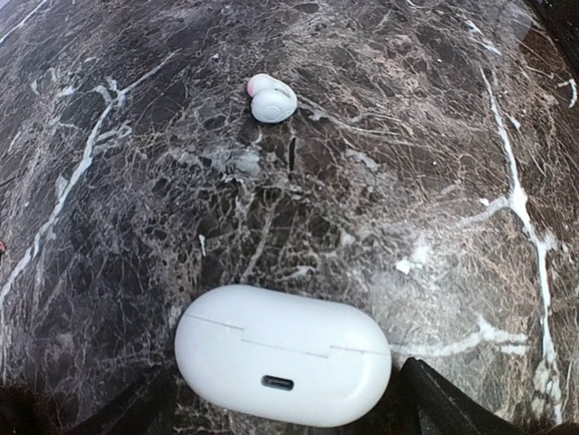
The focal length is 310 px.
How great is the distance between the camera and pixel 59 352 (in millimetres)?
97

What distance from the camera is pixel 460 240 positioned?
0.116m

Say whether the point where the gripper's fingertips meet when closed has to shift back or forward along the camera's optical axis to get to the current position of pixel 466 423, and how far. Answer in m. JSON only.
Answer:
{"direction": "back", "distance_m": 0.038}

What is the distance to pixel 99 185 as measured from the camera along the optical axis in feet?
0.415

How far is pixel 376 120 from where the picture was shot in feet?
0.456

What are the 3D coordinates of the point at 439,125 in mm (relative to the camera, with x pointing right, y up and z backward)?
(80, 47, -139)

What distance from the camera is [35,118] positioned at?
146 mm

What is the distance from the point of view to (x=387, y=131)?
0.137 m

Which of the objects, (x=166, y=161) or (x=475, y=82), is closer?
(x=166, y=161)

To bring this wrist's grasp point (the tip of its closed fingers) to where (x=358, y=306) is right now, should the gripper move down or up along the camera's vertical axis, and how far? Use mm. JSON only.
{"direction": "up", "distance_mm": 23}

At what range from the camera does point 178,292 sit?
0.357ft

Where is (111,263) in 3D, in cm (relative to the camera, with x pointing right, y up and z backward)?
(-6.9, -1.8, -11.3)

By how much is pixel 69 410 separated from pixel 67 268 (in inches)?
2.38

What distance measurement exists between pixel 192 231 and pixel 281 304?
49 millimetres

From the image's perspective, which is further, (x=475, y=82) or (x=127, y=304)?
(x=475, y=82)

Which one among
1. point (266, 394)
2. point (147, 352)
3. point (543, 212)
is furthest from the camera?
point (543, 212)

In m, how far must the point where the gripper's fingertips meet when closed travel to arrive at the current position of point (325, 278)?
0.040

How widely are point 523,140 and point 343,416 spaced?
171mm

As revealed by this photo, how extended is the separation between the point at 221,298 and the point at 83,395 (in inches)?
2.95

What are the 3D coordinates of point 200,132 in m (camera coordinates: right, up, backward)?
(-0.038, 0.040, -0.136)

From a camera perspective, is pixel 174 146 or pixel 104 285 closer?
pixel 104 285

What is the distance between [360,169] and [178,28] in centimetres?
15.3

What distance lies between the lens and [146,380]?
78mm

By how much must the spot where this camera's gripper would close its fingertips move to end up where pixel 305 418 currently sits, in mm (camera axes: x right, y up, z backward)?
(4, -2, 17)

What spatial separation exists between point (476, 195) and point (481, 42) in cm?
14.5

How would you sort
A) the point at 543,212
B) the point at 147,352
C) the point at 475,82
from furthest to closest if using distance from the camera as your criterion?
1. the point at 475,82
2. the point at 543,212
3. the point at 147,352

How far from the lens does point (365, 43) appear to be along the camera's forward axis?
16.3 cm
